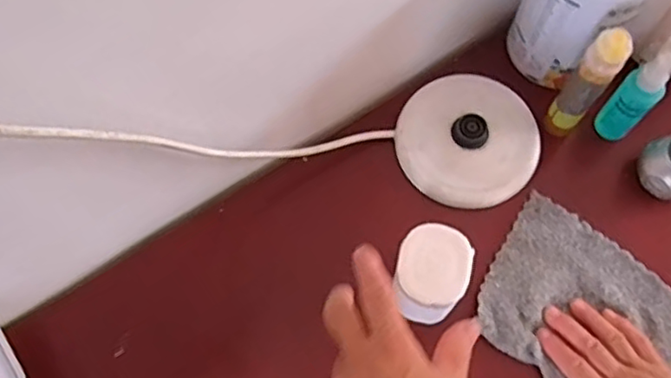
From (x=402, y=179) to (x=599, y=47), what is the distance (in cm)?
22.4

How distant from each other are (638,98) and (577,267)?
167 mm

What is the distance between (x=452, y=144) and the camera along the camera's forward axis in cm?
63.5

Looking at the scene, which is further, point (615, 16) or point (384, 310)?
point (615, 16)

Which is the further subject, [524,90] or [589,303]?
[524,90]

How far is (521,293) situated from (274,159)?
0.27 meters

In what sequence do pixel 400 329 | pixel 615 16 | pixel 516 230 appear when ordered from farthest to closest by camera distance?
pixel 516 230
pixel 615 16
pixel 400 329

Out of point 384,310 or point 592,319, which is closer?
point 384,310

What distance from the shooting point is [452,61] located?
0.68m

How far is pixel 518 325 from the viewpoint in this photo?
57.9 centimetres

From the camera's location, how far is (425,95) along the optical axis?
2.138ft

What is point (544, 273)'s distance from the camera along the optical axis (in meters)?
0.60

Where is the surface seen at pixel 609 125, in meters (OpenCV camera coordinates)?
(0.279, -0.065, 0.640)

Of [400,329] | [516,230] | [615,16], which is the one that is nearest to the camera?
[400,329]

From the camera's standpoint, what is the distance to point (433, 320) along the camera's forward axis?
1.948 feet

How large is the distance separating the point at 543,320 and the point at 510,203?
118mm

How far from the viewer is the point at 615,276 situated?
604 mm

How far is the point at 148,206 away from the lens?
0.59 meters

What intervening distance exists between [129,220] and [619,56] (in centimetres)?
45.6

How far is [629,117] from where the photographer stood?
0.60 metres

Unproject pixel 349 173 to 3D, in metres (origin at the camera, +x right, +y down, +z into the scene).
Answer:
(0.015, -0.016, 0.653)

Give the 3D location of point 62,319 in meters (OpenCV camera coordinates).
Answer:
(-0.283, 0.135, 0.652)
